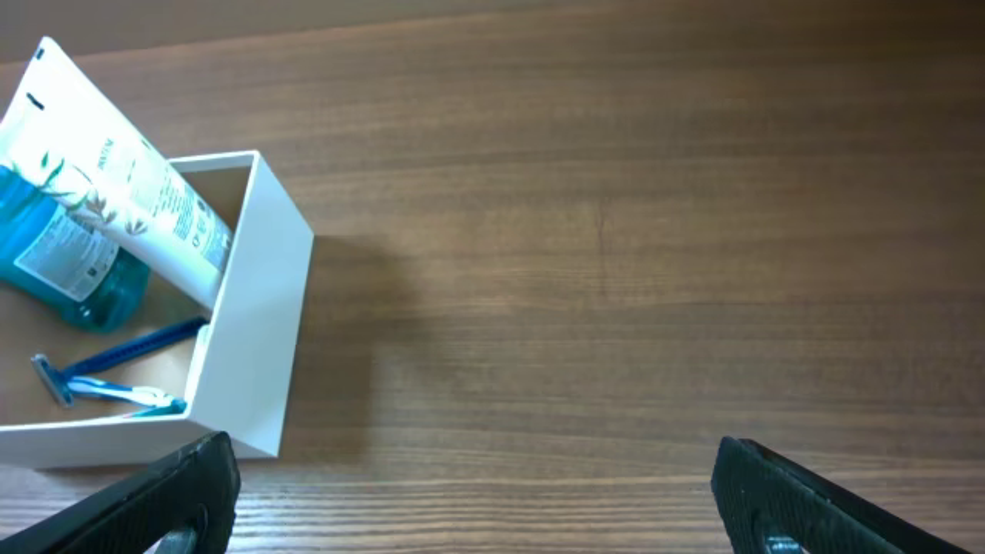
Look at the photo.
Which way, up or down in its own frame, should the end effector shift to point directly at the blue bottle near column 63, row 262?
Down

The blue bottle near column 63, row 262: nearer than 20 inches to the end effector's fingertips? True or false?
True

